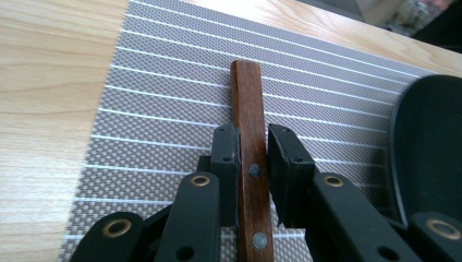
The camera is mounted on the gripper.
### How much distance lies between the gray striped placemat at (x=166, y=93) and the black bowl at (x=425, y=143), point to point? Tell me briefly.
Somewhere around 6.5 inches.

